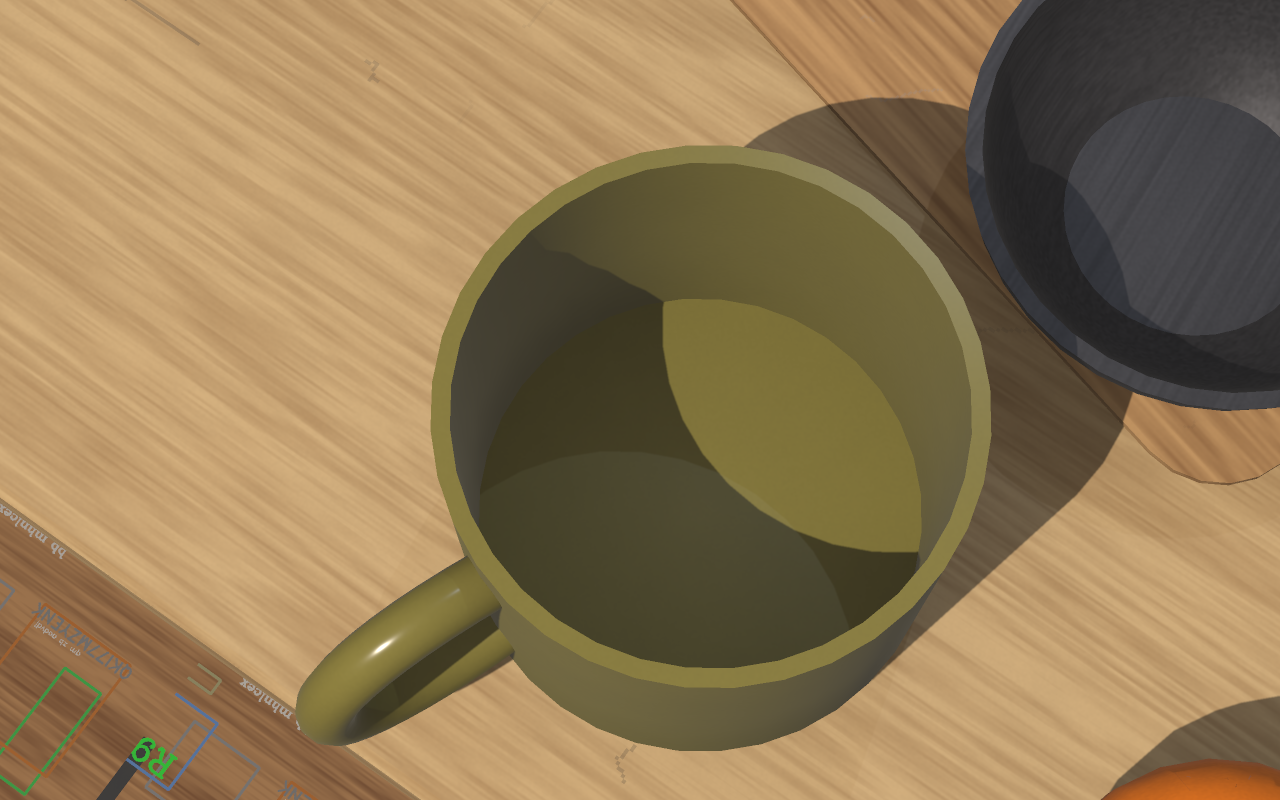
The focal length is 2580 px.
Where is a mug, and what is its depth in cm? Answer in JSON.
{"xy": [685, 458], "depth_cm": 47.2}
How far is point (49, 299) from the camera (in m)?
0.484
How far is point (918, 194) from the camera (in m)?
0.487
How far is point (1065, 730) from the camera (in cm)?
46.3
